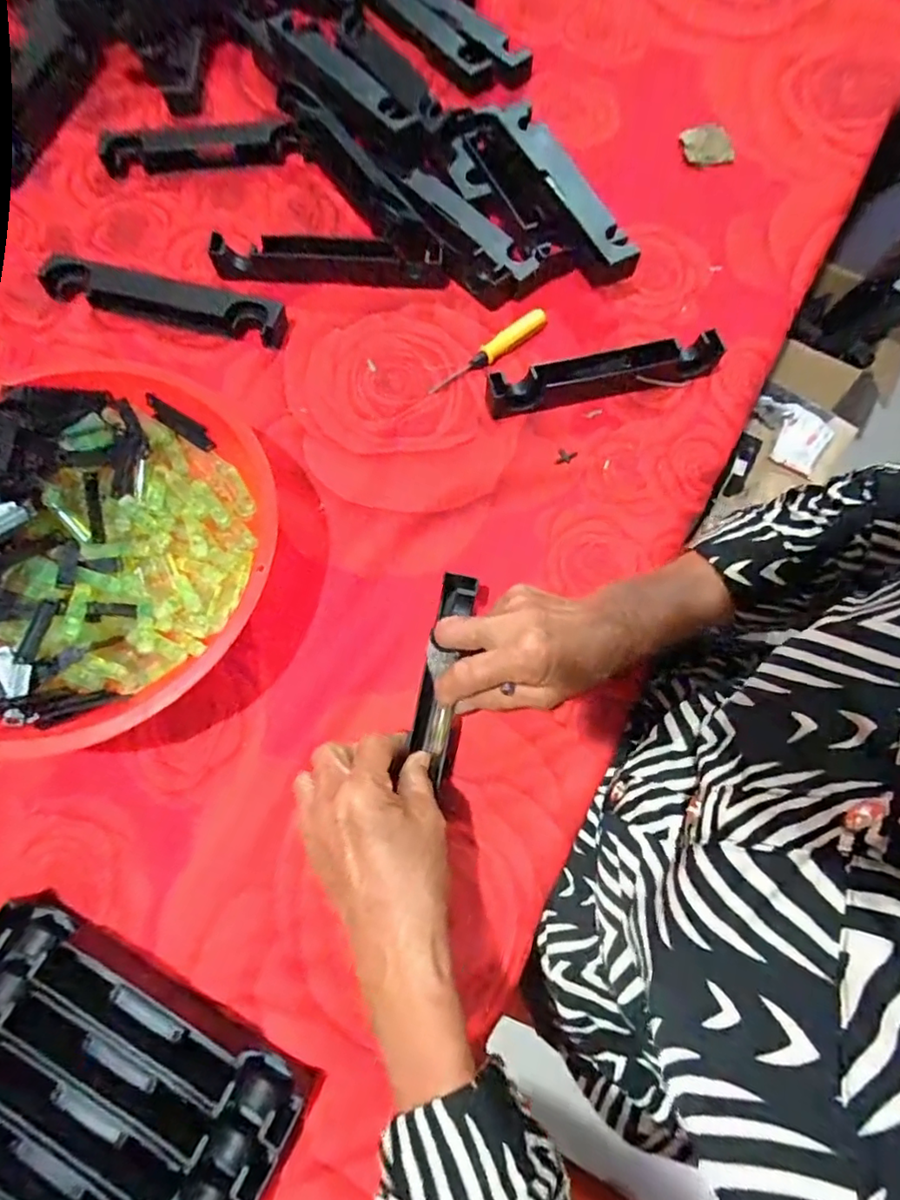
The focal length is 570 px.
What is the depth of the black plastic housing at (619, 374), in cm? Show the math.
Edge pixels: (485, 397), (723, 352)
Physical span across the line of sight ≈ 19.6 cm
Span in the image = √((723 - 485)² + (397 - 352)²) = 242 px
Distance from the camera = focal length × physical span / span in the image = 570 × 19.6 / 242 = 46.2 cm
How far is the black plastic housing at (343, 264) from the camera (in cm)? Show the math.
Edge pixels: (209, 255), (441, 265)
Physical span across the line of sight ≈ 19.9 cm
Span in the image = √((441 - 209)² + (265 - 255)²) = 232 px
Distance from the camera = focal length × physical span / span in the image = 570 × 19.9 / 232 = 48.9 cm
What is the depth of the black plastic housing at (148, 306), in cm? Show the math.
Edge pixels: (39, 273), (288, 328)
Physical span across the line of sight ≈ 21.1 cm
Span in the image = √((288 - 39)² + (328 - 273)²) = 255 px
Distance from the camera = focal length × physical span / span in the image = 570 × 21.1 / 255 = 47.2 cm
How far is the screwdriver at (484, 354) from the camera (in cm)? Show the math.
Edge pixels: (429, 394), (546, 313)
Physical span across the line of sight ≈ 11.7 cm
Span in the image = √((546 - 429)² + (394 - 313)²) = 142 px
Distance from the camera = focal length × physical span / span in the image = 570 × 11.7 / 142 = 47.0 cm
